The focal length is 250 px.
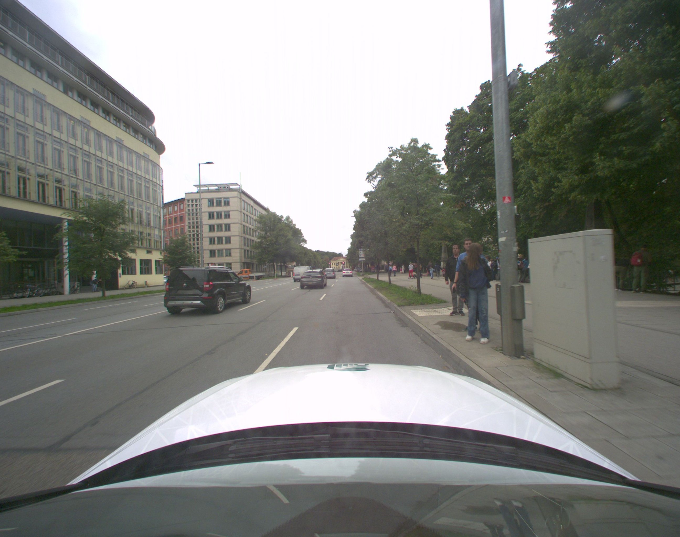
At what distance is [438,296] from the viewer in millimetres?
9998

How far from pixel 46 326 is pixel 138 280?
1108 inches

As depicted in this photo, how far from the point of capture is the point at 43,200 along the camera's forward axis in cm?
2157

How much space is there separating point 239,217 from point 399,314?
61878mm

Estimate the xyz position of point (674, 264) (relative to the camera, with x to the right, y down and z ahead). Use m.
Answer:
(12.46, -0.10, 9.63)

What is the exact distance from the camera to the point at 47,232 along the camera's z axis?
2525 centimetres

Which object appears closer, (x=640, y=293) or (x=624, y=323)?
(x=624, y=323)

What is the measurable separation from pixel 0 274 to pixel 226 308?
890 inches

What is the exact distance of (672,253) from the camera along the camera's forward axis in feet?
32.4

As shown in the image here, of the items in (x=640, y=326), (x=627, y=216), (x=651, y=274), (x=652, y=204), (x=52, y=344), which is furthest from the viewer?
(x=627, y=216)

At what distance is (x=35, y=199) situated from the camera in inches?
826

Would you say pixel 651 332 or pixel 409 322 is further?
pixel 409 322

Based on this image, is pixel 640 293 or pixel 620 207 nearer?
pixel 640 293

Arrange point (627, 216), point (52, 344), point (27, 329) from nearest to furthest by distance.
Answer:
1. point (52, 344)
2. point (27, 329)
3. point (627, 216)

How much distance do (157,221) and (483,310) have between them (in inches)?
1657

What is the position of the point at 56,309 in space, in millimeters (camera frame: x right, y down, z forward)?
(-15038, 2206, 13285)

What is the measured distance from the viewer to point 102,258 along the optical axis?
55.3 feet

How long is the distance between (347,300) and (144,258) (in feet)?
108

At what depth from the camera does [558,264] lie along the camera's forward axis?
1272cm

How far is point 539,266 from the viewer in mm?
14696

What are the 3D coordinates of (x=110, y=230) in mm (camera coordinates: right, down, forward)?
(-16658, -2536, 18059)

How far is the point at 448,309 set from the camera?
7586 millimetres

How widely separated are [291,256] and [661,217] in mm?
65978
